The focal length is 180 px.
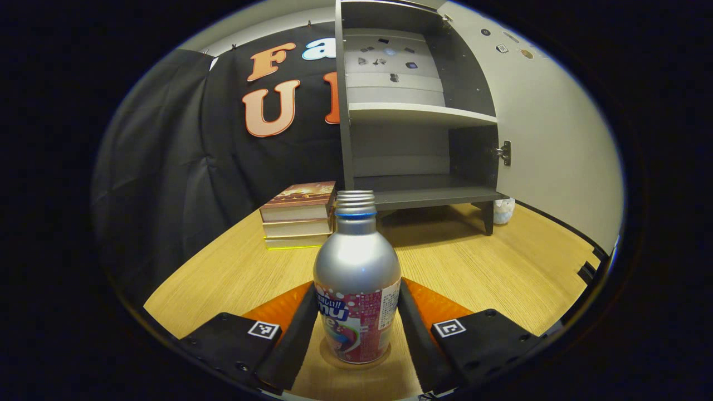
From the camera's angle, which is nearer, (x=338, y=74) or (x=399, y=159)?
(x=338, y=74)

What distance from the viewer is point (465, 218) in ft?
1.57

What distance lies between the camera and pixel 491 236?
14.08 inches

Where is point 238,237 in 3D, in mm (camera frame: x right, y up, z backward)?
(-373, -128, -459)

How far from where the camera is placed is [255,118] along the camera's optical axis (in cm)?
66.3

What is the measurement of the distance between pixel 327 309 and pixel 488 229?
0.44 m

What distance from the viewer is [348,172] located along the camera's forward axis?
0.988 feet

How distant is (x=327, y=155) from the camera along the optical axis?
0.72 metres

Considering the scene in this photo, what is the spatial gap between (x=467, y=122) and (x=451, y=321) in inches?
17.99

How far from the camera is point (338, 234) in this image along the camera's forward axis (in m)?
0.11

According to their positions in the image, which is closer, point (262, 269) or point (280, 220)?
point (262, 269)

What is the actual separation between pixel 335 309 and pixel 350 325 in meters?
0.02

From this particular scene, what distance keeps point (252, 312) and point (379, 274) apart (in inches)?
3.50

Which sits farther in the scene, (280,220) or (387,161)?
(387,161)

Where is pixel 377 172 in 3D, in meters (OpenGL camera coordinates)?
(0.069, 0.106, -0.558)

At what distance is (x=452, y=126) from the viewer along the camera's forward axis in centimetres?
43.8

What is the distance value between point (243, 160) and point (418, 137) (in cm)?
79.8

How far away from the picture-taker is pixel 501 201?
1.141 feet

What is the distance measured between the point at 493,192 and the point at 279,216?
504mm

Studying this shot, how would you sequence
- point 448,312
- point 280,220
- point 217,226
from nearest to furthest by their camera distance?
1. point 448,312
2. point 280,220
3. point 217,226

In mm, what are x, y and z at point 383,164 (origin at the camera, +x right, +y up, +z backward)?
(88, 138, -549)

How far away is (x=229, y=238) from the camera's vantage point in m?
0.45

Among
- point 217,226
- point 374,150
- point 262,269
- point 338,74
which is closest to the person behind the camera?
point 338,74
